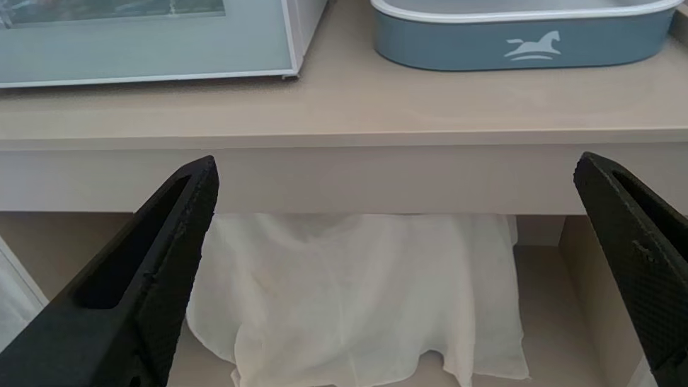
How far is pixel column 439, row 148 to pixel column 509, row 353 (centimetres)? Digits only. 48.6
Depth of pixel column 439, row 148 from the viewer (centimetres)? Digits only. 41.9
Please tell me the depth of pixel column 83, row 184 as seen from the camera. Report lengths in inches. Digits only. 19.8
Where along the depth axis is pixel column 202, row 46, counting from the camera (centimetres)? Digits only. 48.4
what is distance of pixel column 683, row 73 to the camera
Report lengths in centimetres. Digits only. 45.0
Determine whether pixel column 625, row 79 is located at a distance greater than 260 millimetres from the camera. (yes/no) Yes.
